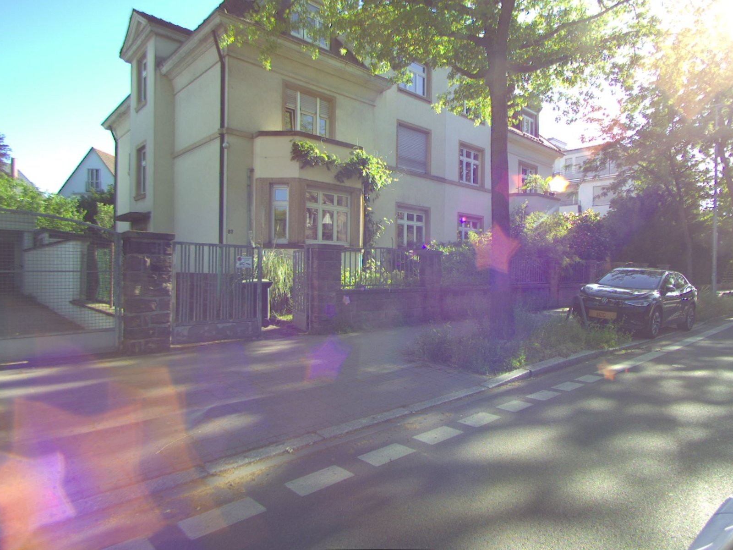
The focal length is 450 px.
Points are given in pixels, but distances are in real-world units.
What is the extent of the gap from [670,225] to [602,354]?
21.3 m

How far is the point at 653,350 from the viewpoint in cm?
865

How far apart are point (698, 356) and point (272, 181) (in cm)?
1110

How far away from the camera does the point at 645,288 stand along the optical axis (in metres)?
10.7

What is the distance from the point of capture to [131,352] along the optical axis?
696 centimetres

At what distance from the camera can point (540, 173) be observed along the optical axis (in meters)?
22.8

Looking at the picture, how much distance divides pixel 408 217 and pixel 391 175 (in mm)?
2972

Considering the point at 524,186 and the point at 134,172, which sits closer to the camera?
the point at 134,172

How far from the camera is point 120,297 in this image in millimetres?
6965

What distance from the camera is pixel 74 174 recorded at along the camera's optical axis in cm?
5400

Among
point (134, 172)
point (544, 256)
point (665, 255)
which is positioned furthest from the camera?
point (665, 255)

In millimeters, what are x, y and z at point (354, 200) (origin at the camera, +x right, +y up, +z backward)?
(-365, 2345, -14748)

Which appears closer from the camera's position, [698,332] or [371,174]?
[698,332]

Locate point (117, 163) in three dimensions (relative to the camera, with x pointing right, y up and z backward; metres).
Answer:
(-11.95, 5.18, -22.16)

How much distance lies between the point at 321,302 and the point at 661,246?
79.9 ft

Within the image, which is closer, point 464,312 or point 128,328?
point 128,328

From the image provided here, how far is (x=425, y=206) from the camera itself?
1894 centimetres

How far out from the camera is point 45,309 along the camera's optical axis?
1281cm

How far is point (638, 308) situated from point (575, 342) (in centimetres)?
313

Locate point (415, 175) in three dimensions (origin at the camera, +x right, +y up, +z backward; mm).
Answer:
(2021, 3905, -18506)

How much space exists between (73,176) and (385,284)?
2202 inches

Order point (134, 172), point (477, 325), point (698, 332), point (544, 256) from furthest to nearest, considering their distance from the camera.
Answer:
point (134, 172)
point (544, 256)
point (698, 332)
point (477, 325)

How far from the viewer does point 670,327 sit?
484 inches
